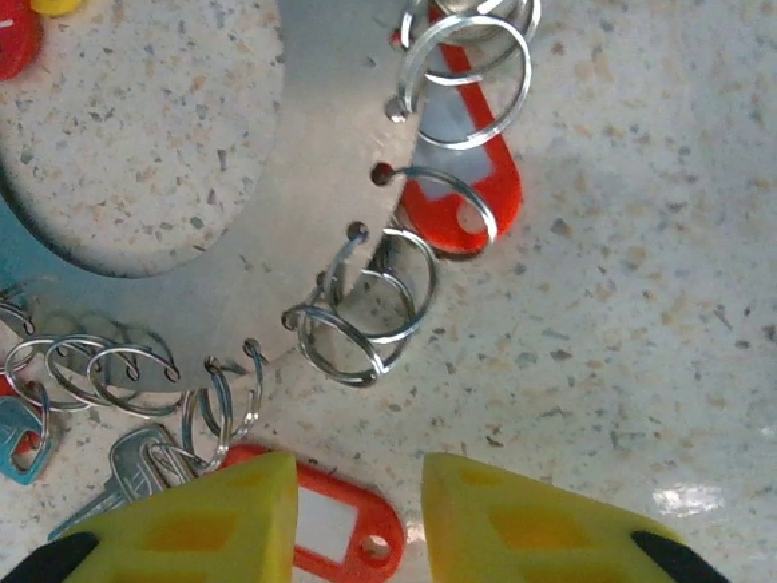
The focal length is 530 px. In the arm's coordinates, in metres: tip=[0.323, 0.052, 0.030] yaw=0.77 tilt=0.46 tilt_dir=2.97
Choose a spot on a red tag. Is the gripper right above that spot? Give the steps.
Red tag: at (336, 526)
Spot straight below the gripper: (385, 435)
Offset right in the image: about -0.012 m
Offset up in the image: about -0.022 m
Image right, in the arm's axes = (cos(yaw), sin(yaw)) = (cos(0.77), sin(0.77)) = (0.718, 0.696)
Image up, in the arm's axes = (-sin(yaw), cos(yaw)) = (-0.696, 0.718)
Move = offset right * image right + offset up * image up = -0.012 * (0.718, 0.696) + (-0.022) * (-0.696, 0.718) = (0.007, -0.024) m
Target = tip + move = (0.323, 0.052) + (0.007, -0.024) = (0.330, 0.028) m
Length of the move = sqrt(0.007^2 + (-0.024)^2) = 0.025 m
Lined up (within 0.02 m)? 0.025 >= 0.02, so no
